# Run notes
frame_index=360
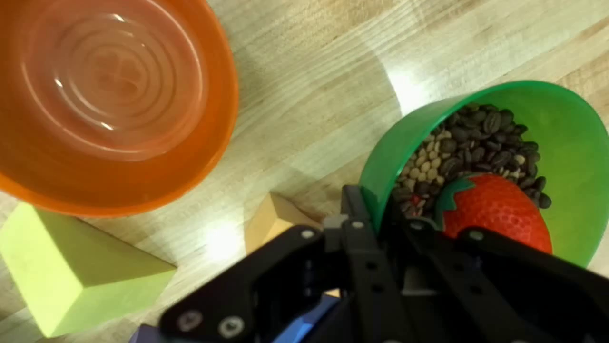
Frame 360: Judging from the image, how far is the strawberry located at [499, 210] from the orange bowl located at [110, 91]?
approximately 204 millimeters
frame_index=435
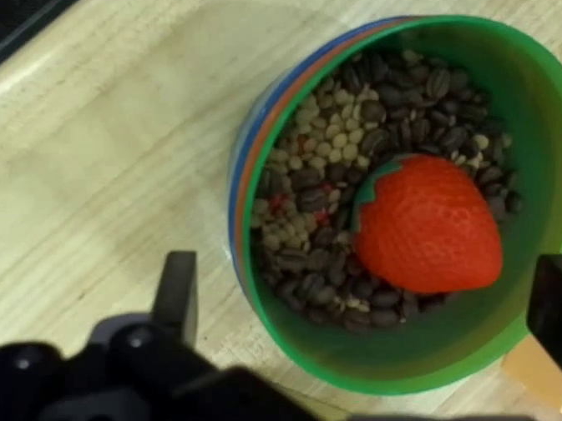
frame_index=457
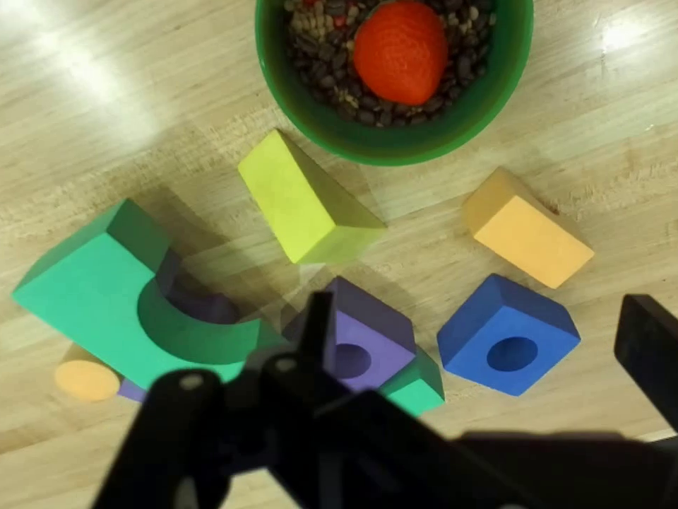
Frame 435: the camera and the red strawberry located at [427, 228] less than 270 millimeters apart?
yep
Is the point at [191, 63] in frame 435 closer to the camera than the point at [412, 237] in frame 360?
nope
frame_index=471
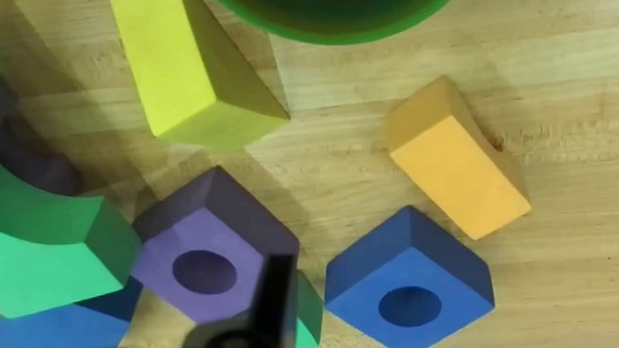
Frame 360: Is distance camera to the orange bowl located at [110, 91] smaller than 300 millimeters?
yep
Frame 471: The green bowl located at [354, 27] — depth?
approximately 258 millimeters
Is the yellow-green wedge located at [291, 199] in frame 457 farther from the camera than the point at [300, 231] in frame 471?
nope
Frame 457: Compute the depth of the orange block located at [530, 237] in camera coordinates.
approximately 310 millimeters
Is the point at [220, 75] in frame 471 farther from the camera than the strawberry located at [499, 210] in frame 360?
yep
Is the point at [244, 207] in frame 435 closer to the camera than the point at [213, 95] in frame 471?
yep
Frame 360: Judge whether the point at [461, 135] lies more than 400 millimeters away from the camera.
nope
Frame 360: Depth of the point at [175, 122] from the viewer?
approximately 201 millimeters
